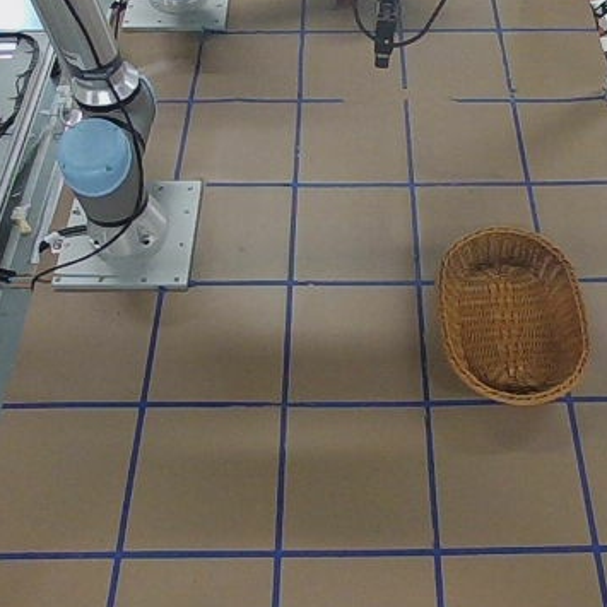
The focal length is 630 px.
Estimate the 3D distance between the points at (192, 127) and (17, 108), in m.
1.335
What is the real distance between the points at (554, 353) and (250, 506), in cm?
56.9
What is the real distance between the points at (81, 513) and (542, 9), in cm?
152.9
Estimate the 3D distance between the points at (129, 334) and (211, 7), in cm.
91.3
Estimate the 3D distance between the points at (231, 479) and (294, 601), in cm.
20.8
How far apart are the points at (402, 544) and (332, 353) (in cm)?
34.2
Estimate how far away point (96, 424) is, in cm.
105.0
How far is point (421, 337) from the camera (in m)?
1.122
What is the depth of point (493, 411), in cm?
105.3
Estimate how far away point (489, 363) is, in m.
1.080
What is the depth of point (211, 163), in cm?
132.4
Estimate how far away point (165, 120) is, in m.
1.395
